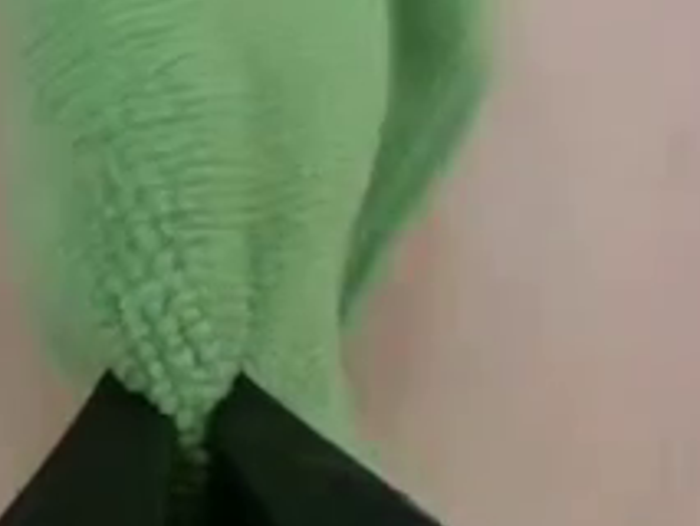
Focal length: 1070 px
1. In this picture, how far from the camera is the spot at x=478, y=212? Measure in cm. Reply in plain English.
Close to 19.8 cm.
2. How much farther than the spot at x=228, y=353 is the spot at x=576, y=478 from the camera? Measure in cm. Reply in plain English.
Something like 10.8 cm.
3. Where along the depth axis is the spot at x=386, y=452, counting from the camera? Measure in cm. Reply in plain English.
I'd estimate 19.9 cm.
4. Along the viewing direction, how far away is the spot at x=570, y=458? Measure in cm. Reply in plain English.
20.5 cm.
